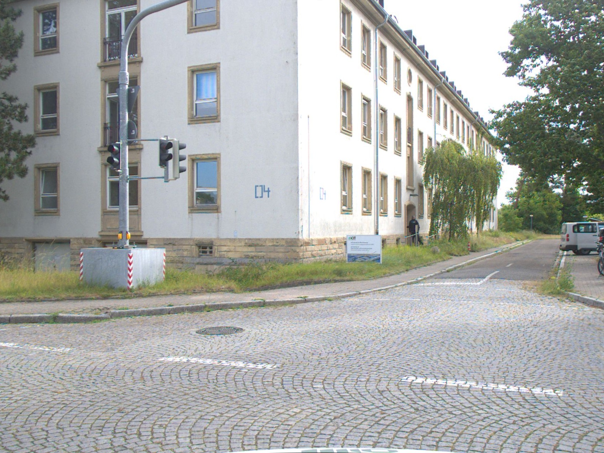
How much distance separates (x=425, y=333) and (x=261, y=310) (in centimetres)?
471

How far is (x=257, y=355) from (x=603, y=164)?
2537 centimetres

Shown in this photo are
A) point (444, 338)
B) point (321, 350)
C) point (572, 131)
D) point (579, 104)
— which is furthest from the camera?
point (572, 131)

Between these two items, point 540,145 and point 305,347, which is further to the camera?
point 540,145

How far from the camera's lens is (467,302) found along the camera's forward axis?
12.9 metres

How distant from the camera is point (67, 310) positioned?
12.4 metres

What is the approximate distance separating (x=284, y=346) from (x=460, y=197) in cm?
3288

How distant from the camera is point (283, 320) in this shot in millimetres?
10768

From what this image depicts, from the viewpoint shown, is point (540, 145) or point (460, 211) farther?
point (460, 211)

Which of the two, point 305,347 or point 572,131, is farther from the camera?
point 572,131

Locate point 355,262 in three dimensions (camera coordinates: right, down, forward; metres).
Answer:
(1.94, 1.25, 22.08)

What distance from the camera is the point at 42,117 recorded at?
2853 cm

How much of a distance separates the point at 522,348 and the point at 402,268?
14048 millimetres

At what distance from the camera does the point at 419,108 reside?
41.0 meters

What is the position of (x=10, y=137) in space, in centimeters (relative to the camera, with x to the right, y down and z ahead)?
(-1174, -341, 2479)

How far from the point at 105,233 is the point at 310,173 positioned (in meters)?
9.51

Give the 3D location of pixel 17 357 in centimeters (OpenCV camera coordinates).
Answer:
(-357, 157, 777)

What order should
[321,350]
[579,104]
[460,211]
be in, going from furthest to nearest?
[460,211], [579,104], [321,350]

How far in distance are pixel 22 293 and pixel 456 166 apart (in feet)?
101

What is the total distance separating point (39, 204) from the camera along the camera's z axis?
2841cm

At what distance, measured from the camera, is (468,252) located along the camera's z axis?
115ft

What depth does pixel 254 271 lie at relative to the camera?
2150cm

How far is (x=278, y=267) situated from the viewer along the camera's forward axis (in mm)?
21715
